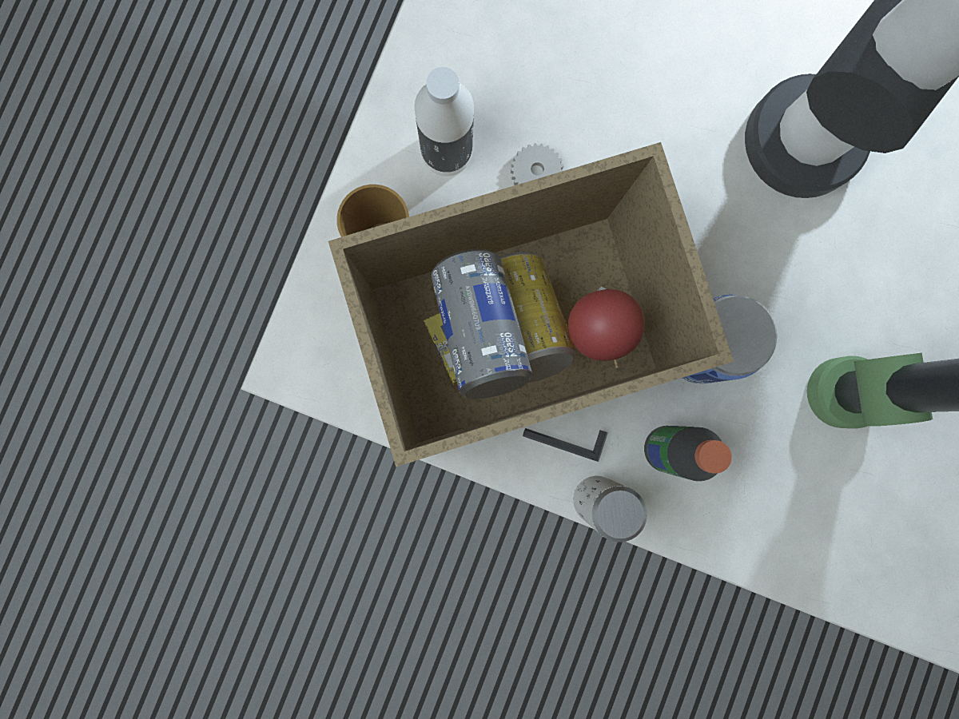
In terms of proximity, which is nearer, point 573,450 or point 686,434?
point 686,434

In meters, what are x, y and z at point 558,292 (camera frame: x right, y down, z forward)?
(0.089, -0.076, 0.887)

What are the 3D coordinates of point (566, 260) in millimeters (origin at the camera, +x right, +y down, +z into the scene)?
(99, -113, 890)

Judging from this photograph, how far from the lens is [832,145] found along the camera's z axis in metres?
0.812

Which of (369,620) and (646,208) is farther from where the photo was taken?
(369,620)

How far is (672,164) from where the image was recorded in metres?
0.903

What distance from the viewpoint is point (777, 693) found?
60.20 inches

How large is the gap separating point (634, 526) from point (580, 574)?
84.2 cm

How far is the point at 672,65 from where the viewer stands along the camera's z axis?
912 mm

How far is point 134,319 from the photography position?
1.553 meters

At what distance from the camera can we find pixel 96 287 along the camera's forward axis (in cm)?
155.6

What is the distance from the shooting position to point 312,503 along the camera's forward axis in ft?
5.037

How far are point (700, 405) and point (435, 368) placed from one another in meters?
0.302

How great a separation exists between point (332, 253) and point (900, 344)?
652mm

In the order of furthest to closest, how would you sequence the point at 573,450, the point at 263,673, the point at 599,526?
the point at 263,673, the point at 573,450, the point at 599,526

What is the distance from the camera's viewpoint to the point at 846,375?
0.841m

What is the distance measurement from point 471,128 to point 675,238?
0.820 feet
